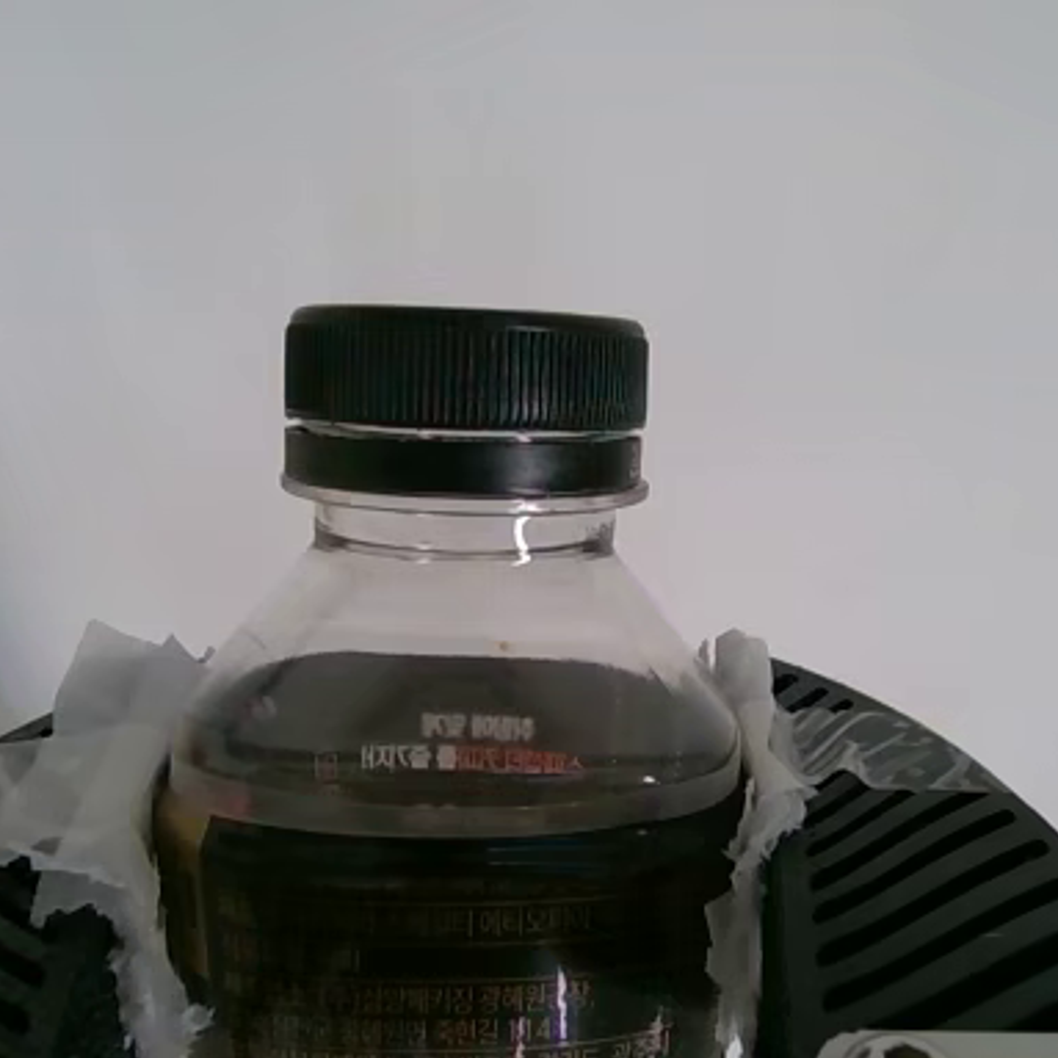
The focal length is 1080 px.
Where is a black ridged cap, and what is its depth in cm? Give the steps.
Pixel: (371, 366)
Opposite edges: (461, 496), (468, 311)
Span in pixels = sqrt((468 - 461)**2 + (496 - 311)**2) = 185 px
Actual span ~ 1.6 cm
Depth = focal length * actual span / span in pixels = 1080 * 1.6 / 185 = 9.3 cm
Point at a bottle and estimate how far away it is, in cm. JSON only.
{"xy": [451, 808], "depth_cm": 9.0}
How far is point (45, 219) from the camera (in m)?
0.434
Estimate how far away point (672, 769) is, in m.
0.098
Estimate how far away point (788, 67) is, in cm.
38.4
